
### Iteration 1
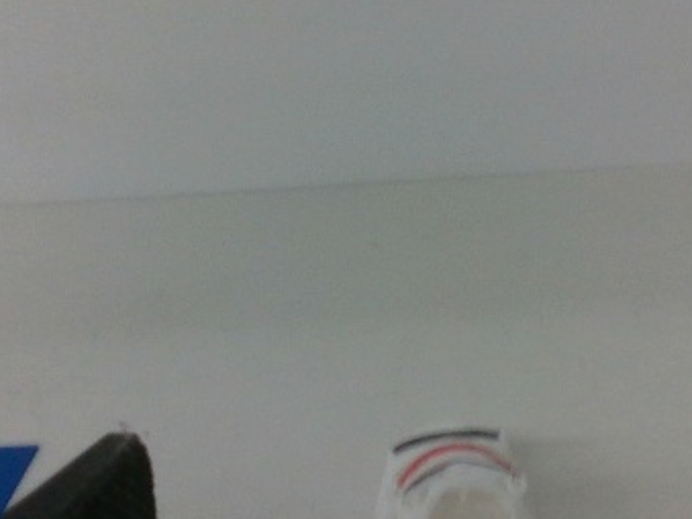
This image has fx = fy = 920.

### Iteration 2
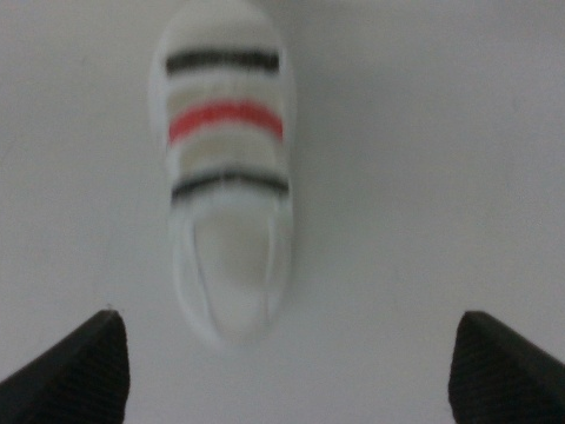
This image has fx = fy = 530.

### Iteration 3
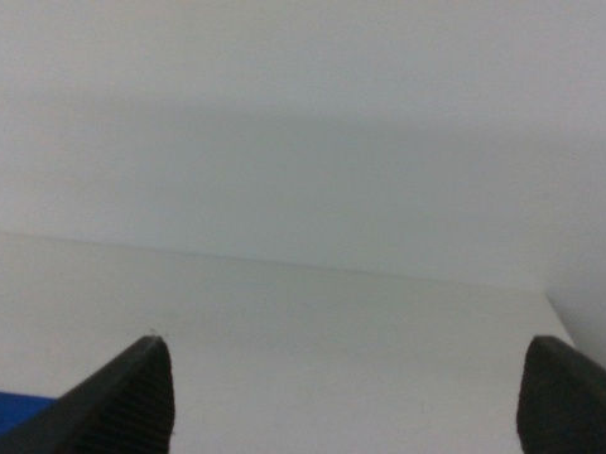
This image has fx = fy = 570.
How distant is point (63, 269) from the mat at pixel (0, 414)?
approximately 23.6 cm
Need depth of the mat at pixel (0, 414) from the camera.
approximately 39.6 cm
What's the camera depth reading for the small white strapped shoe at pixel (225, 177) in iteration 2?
approximately 17.6 cm
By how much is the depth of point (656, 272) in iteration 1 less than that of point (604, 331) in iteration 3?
14.8 cm
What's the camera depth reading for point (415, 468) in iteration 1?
approximately 31.7 cm
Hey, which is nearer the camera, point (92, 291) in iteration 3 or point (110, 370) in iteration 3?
point (110, 370) in iteration 3
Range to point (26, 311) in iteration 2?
approximately 20.6 cm
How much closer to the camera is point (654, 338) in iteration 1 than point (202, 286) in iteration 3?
15.3 cm
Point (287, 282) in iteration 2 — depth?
approximately 22.1 cm
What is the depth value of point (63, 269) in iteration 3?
approximately 61.2 cm
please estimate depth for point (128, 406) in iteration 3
approximately 9.4 cm
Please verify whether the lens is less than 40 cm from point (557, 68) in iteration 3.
no
